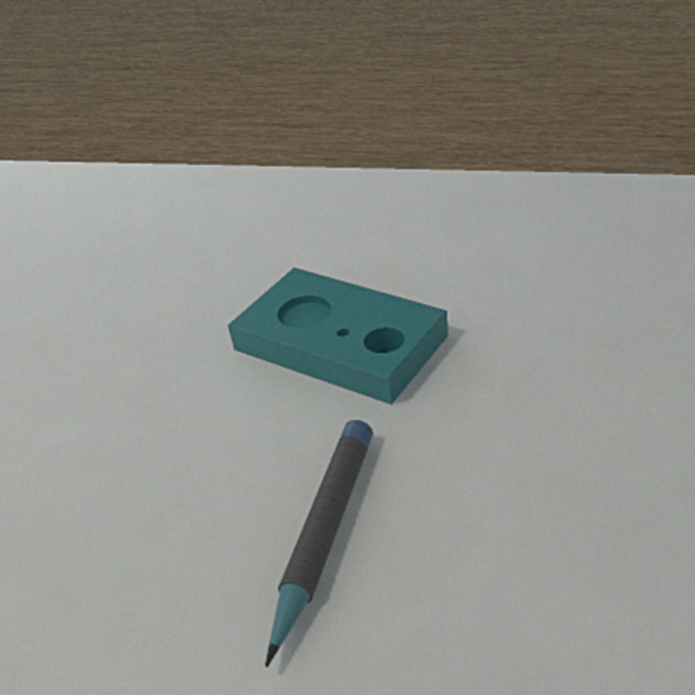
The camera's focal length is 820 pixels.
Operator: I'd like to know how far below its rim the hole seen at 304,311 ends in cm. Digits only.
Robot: 0.5
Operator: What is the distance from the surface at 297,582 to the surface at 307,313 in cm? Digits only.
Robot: 16.9
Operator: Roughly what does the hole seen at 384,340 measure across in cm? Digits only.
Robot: 2.1
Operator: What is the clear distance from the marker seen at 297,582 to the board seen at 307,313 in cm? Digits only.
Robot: 2.5
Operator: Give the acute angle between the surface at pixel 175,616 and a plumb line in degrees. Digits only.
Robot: 90
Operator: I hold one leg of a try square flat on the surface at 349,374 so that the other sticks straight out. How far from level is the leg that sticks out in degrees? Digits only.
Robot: 1
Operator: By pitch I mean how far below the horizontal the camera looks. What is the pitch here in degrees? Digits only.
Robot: 39
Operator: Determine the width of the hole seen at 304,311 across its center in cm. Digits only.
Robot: 2.8
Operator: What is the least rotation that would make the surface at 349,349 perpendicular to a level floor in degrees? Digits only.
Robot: 90
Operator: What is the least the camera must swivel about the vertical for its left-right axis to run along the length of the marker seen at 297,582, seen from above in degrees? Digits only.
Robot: 73
